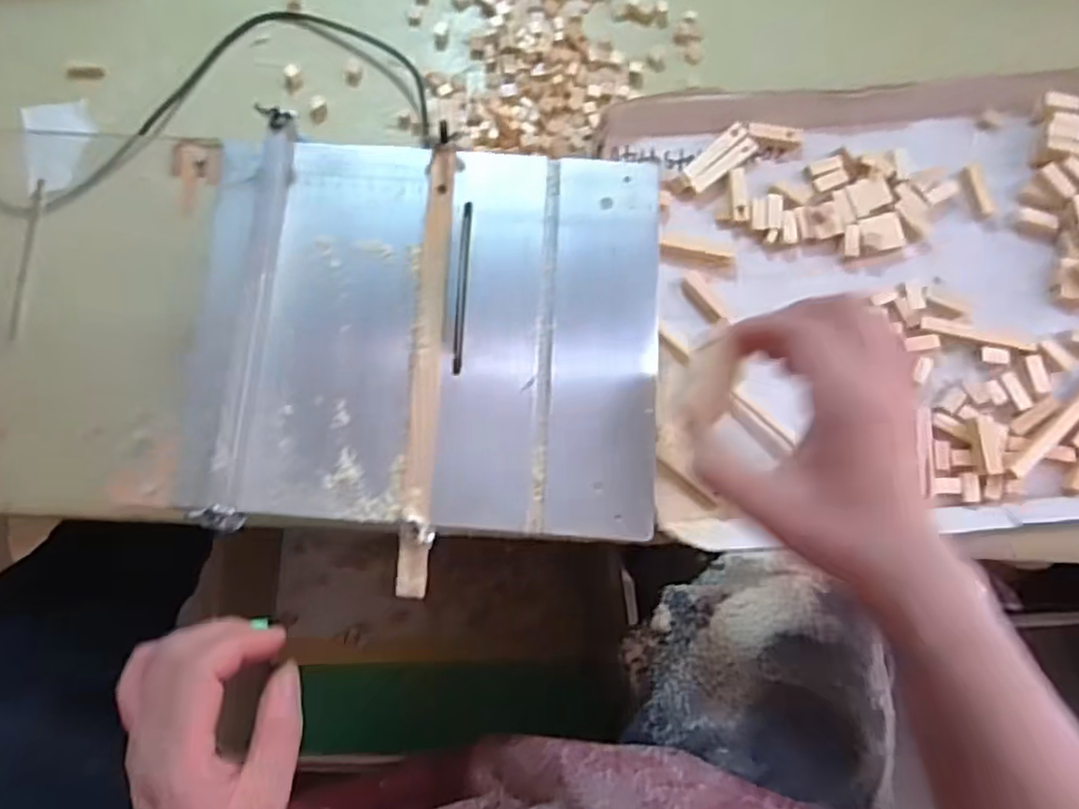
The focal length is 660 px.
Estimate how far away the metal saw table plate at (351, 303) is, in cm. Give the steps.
Edges: (194, 348), (655, 348)
Actual size ≈ 26.5 cm
Size in pixels = 655 - 194 = 461 px
Depth = focal length * actual size / size in pixels = 660 * 26.5 / 461 = 37.9 cm
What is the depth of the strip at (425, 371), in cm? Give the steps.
Edges: (439, 143), (411, 599)
Actual size ≈ 25.8 cm
Size in pixels = sqrt((439 - 411)^2 + (599 - 143)^2) = 457 px
Depth = focal length * actual size / size in pixels = 660 * 25.8 / 457 = 37.3 cm
